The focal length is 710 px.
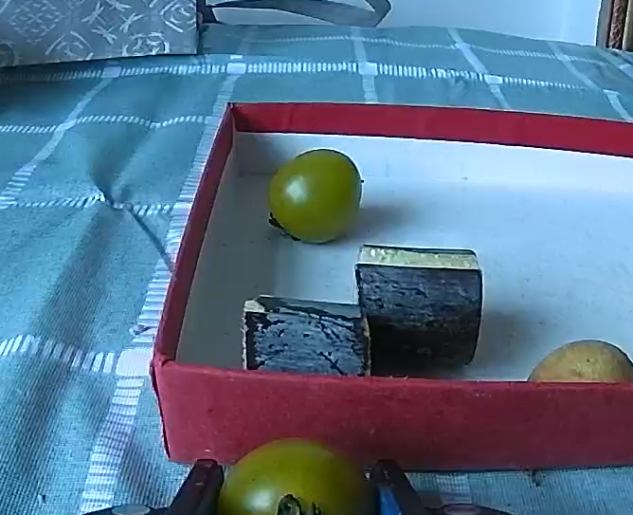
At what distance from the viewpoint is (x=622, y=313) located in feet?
0.791

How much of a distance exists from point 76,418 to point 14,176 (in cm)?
18.0

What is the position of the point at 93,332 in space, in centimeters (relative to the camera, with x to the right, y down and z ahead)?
(-7.3, 2.4, 22.4)

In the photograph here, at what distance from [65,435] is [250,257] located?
10.2 centimetres

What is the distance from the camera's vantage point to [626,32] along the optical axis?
0.704m

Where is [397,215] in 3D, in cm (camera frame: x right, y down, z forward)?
(3.3, -1.7, 29.2)

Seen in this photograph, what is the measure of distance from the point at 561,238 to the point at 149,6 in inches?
13.65

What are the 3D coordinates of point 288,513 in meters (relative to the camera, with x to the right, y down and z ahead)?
(-0.005, 0.046, 0.121)

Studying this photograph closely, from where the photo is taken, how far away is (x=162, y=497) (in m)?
0.166

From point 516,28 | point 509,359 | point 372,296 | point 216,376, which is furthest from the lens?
point 516,28

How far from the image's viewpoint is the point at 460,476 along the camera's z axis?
17.6cm

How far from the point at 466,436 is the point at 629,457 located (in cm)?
5.0

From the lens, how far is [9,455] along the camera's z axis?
173 millimetres

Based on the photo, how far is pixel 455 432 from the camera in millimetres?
166

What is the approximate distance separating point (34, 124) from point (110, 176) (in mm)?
109

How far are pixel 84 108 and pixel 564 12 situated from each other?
582 mm

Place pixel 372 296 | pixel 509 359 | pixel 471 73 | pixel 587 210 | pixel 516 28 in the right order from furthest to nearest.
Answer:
pixel 516 28, pixel 471 73, pixel 587 210, pixel 509 359, pixel 372 296

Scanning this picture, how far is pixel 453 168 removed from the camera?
326 millimetres

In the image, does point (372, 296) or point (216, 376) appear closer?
point (216, 376)

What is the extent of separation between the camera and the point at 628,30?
703 mm

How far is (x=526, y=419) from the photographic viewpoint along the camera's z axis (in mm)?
162

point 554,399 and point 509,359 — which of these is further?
point 509,359

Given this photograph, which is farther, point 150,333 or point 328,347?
point 150,333
